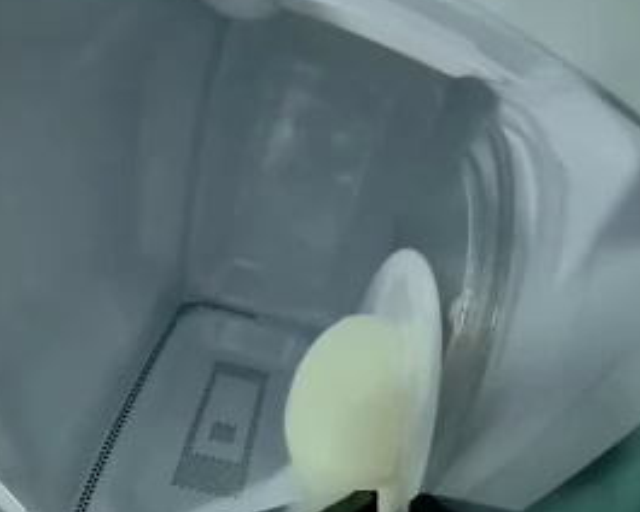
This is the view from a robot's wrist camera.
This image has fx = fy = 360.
Query: checking depth order, the spot at (92, 348) or the spot at (206, 346) nearer the camera?
Result: spot at (92, 348)
Query: The spot at (143, 262) closer than 60cm to the lens? Yes or no?
Result: yes
Query: What's the depth of the spot at (312, 252) in this frame (cm)? Digits only.
Result: 36.4
Query: Could you check which is nearer to the camera, the spot at (257, 247) or the spot at (194, 85)?
Result: spot at (194, 85)
Query: Give me the direct distance from the spot at (206, 346) to the spot at (305, 235). Use cm. Digits only.
Result: 14.8
Query: At what distance from the camera does the spot at (305, 235) appear (cm)? Digits only.
Result: 35.7
